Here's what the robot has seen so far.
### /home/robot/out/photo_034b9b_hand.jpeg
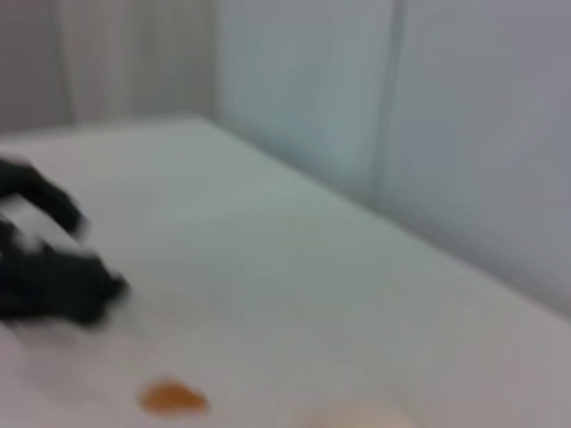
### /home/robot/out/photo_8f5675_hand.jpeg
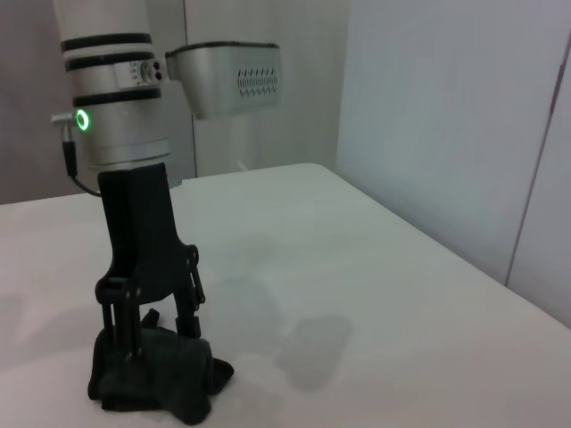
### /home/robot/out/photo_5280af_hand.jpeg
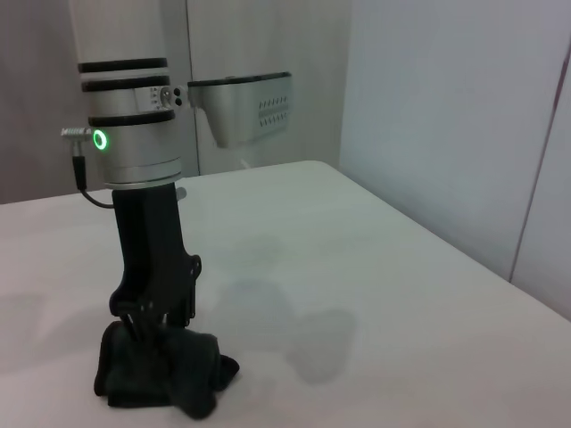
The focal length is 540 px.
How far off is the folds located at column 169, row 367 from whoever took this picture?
Looking through the camera, the folds located at column 169, row 367 is about 406 millimeters away.
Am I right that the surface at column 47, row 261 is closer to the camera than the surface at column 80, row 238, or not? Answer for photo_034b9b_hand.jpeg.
yep
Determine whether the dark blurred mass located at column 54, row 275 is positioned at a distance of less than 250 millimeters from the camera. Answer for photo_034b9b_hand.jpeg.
nope
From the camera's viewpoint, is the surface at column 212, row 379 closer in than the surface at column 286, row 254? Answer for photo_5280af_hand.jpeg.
yep
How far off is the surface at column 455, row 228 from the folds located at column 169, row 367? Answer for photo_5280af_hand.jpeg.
The distance separating the folds located at column 169, row 367 and the surface at column 455, row 228 is roughly 415 millimeters.
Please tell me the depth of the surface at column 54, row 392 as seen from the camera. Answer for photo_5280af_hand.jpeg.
The estimated depth of the surface at column 54, row 392 from the camera is 419 millimeters.
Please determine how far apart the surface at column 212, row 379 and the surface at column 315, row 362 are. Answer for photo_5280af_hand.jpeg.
The surface at column 212, row 379 and the surface at column 315, row 362 sit about 91 millimeters from each other.
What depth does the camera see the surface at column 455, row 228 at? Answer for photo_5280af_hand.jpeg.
Relative to the camera, the surface at column 455, row 228 sits at a depth of 680 millimeters.
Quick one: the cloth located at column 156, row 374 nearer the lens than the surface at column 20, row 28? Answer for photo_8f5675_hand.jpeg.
yep
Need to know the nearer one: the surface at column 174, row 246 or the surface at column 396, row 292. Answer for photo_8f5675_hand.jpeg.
The surface at column 174, row 246 and the surface at column 396, row 292 differ in depth, and the closer of them is the surface at column 174, row 246.
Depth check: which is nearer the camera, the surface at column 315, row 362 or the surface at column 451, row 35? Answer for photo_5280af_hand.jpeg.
Weighing the surface at column 315, row 362 against the surface at column 451, row 35 for camera distance, the nearer is the surface at column 315, row 362.
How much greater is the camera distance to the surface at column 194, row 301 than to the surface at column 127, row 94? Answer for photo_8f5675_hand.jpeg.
How much farther the surface at column 194, row 301 is than the surface at column 127, row 94 from the camera: 93 millimeters.
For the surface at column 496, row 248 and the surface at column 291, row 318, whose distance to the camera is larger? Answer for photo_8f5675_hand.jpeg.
Comparing the surface at column 496, row 248 with the surface at column 291, row 318, the object at greater depth is the surface at column 496, row 248.
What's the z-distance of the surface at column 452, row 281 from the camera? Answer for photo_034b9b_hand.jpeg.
Looking through the camera, the surface at column 452, row 281 is about 539 millimeters away.
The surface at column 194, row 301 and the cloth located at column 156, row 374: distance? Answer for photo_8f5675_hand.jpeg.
distance from the surface at column 194, row 301 to the cloth located at column 156, row 374 is roughly 60 millimeters
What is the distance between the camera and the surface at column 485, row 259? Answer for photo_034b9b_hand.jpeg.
The z-distance from the camera to the surface at column 485, row 259 is 584 millimeters.
